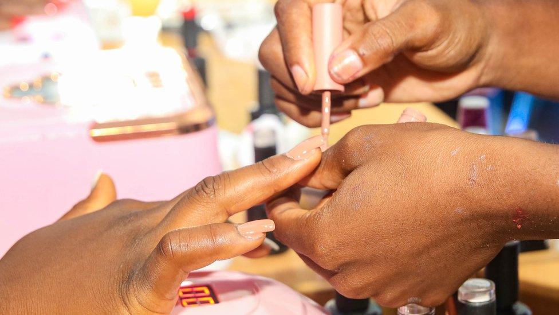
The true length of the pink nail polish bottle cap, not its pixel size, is 4.4 cm.
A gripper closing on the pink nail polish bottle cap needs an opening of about 1.4 cm.
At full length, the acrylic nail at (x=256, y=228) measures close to 1.5 cm.
